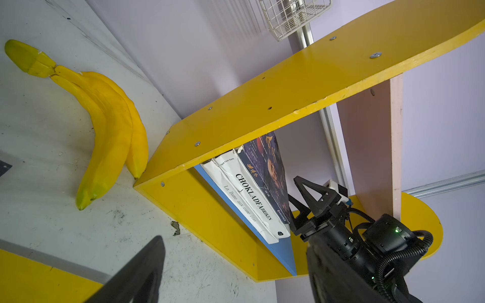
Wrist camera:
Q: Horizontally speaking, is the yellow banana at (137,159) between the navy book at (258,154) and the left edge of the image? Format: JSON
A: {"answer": "yes"}
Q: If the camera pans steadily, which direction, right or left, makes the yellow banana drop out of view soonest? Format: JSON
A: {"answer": "right"}
